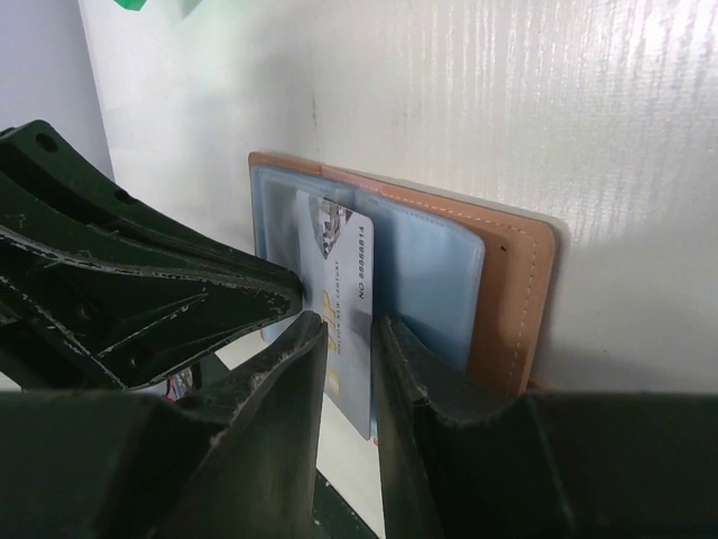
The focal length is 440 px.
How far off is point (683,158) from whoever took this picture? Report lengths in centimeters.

8.1 centimeters

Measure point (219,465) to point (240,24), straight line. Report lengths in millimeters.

208 millimeters

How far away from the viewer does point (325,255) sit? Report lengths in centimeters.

16.4 centimeters

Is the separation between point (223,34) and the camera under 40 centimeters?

Yes

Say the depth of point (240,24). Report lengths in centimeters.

20.1 centimeters

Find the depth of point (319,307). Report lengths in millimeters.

177 millimeters

